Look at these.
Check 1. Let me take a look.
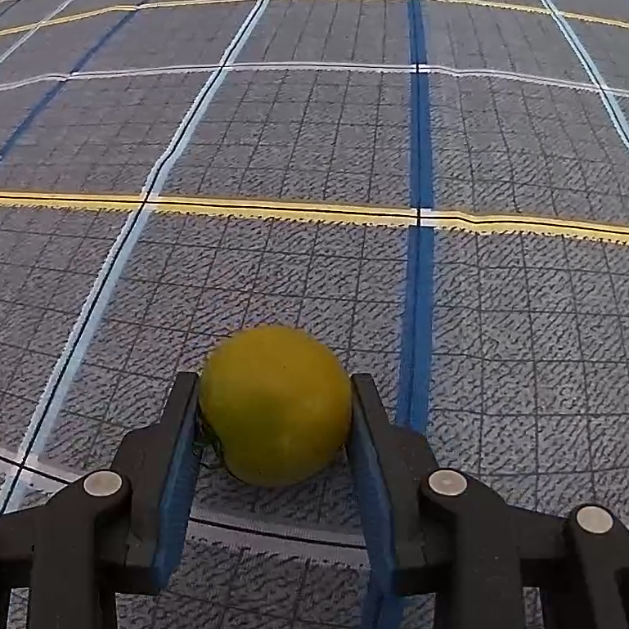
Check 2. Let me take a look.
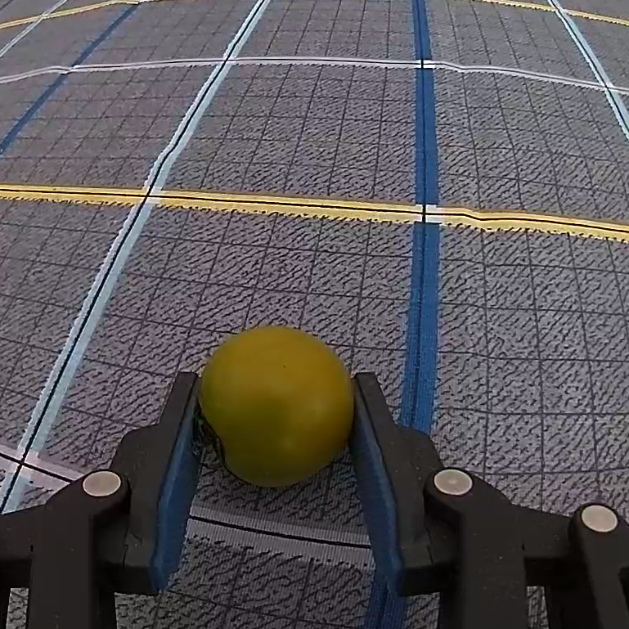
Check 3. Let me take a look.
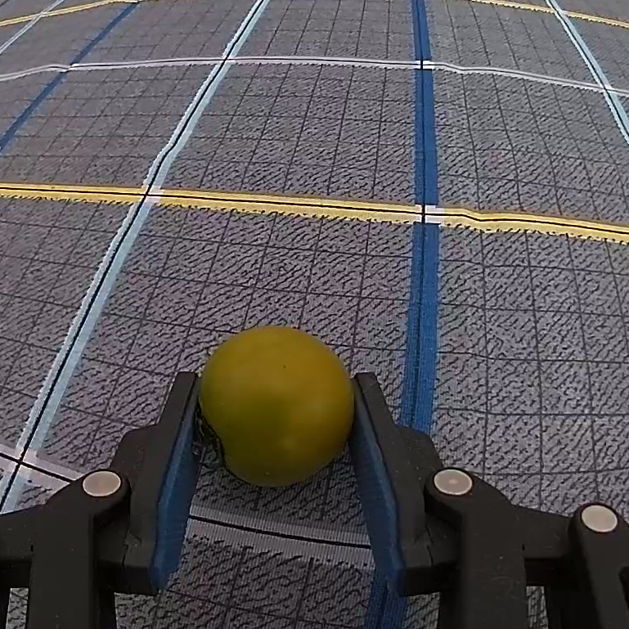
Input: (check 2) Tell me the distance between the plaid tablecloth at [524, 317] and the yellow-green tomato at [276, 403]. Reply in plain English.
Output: Straight line: 87 mm.
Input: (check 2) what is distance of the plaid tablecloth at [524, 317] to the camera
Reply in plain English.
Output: The camera is 141 mm from the plaid tablecloth at [524, 317].
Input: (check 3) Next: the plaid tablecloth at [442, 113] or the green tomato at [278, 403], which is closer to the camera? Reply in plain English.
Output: It's the green tomato.
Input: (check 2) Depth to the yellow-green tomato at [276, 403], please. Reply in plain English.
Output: I'd say 101 mm.
